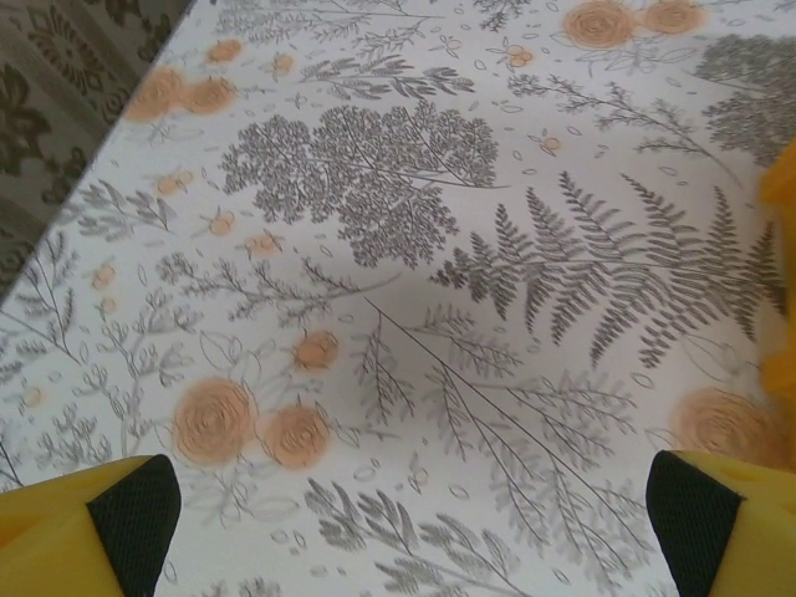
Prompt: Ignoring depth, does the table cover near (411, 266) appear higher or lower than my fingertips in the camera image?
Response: higher

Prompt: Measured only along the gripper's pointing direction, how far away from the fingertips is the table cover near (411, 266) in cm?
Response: 15.2 cm

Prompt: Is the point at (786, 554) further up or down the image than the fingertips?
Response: down

